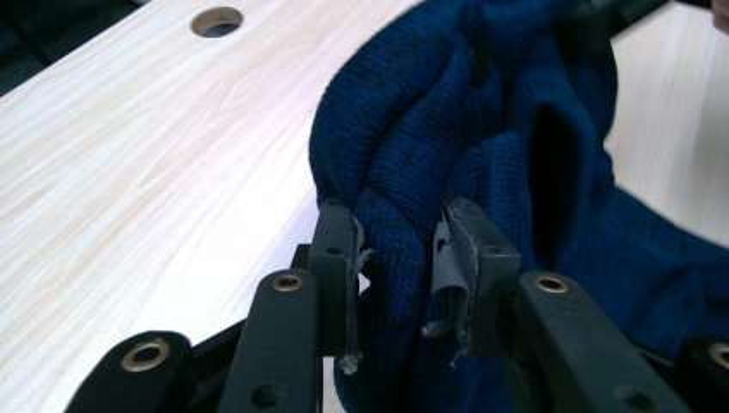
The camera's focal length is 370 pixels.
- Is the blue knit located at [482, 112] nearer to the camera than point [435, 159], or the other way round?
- Point [435, 159] sits closer.
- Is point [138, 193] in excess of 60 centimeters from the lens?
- nope
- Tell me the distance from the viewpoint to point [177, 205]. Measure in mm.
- It's about 252 millimeters away.
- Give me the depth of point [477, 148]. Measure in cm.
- About 10.3 centimeters.
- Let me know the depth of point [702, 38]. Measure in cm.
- Somewhere near 34.2 centimeters.
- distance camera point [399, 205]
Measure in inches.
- Roughly 3.6 inches.
